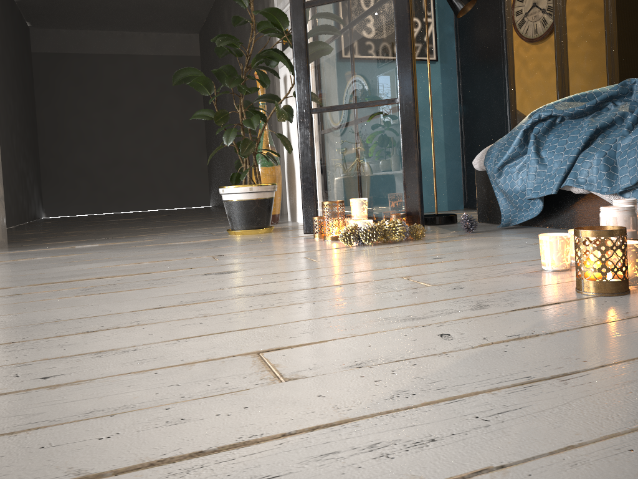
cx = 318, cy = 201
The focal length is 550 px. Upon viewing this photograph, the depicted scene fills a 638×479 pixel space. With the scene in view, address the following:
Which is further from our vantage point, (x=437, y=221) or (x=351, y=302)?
(x=437, y=221)

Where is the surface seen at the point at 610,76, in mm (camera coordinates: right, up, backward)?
(2172, 934, -4111)

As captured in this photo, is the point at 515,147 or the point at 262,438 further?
the point at 515,147

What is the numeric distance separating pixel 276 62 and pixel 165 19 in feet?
20.0

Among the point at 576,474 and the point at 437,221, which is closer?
the point at 576,474

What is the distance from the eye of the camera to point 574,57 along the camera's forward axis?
13.1 feet

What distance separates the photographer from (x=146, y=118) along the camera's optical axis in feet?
30.5

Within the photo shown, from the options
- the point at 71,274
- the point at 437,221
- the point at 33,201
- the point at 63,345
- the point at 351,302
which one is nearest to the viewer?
the point at 63,345

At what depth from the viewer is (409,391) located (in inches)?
27.8

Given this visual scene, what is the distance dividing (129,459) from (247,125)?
2644 millimetres

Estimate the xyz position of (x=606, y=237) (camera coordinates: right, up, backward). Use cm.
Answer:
(60, -8, -116)

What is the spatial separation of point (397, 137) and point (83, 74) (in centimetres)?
774

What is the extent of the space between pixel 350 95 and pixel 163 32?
7.47 metres

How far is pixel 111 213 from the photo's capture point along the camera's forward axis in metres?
8.90

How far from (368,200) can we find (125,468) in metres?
2.31

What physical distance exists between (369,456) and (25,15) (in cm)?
920

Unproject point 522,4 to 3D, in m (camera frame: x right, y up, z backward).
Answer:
(1.42, 1.37, -3.84)

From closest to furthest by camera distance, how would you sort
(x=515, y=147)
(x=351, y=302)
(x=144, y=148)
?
1. (x=351, y=302)
2. (x=515, y=147)
3. (x=144, y=148)

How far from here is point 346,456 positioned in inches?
21.7

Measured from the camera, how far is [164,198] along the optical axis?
9.42 m

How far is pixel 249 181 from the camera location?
334 centimetres

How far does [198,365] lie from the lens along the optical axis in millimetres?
866

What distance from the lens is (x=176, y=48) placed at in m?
9.46
